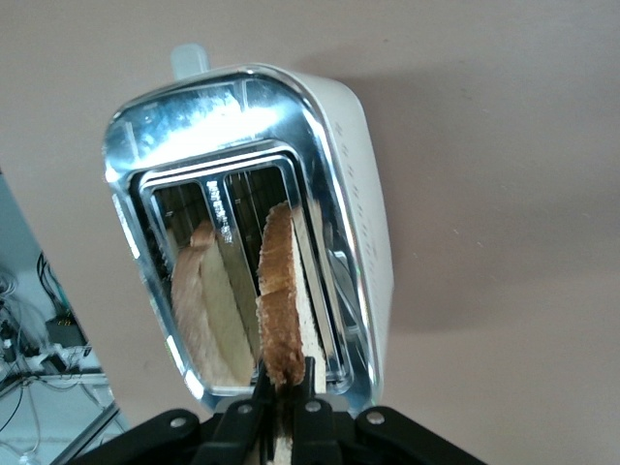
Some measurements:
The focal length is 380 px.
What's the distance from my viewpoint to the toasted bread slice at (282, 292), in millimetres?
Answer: 137 millimetres.
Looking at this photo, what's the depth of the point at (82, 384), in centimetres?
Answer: 168.1 centimetres.
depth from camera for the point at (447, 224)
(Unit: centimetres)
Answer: 37.7 centimetres.
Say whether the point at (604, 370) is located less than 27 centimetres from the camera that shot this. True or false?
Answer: False.
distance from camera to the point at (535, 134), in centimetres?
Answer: 33.2 centimetres.
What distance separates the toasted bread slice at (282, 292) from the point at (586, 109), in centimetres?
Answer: 32.9 centimetres.
